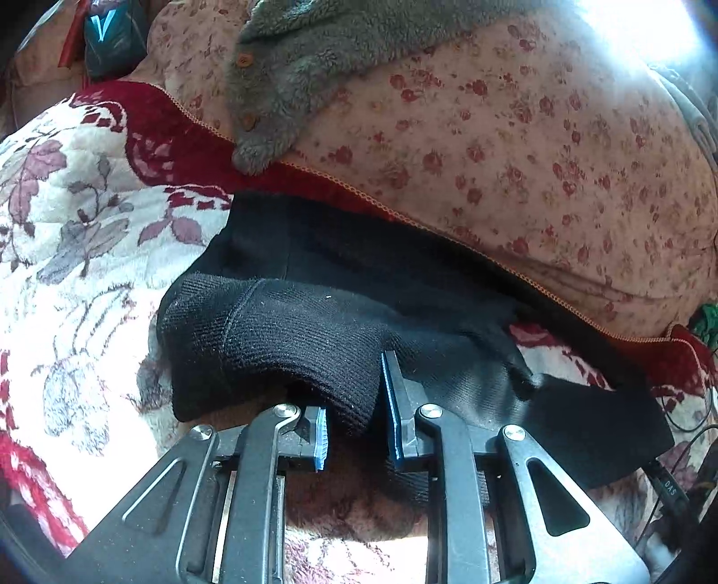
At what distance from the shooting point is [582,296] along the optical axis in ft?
1.06

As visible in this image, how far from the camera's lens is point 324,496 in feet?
0.39

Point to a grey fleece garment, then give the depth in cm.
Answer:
[292, 67], 25.7 cm

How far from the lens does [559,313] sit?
10.82 inches

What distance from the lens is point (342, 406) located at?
0.09 meters

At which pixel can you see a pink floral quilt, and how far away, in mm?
[516, 148], 292 mm

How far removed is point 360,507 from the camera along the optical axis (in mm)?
120

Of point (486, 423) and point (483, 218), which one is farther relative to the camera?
point (483, 218)

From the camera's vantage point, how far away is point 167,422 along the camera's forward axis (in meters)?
0.12

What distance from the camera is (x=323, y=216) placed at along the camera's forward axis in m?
0.26

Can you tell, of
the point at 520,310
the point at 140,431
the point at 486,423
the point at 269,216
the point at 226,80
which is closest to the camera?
the point at 140,431

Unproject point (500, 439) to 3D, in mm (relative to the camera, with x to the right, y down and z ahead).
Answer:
(41, 41, 62)

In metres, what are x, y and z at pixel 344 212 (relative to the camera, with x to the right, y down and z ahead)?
(-0.011, -0.083, 0.274)

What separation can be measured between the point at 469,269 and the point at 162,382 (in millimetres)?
280

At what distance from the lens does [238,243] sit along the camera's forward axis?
197 millimetres

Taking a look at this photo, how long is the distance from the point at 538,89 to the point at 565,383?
1.297ft

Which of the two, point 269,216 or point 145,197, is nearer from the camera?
point 269,216

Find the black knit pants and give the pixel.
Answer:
(313,324)

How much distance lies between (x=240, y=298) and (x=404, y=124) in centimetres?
31.4

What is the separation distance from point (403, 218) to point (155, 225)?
0.29m
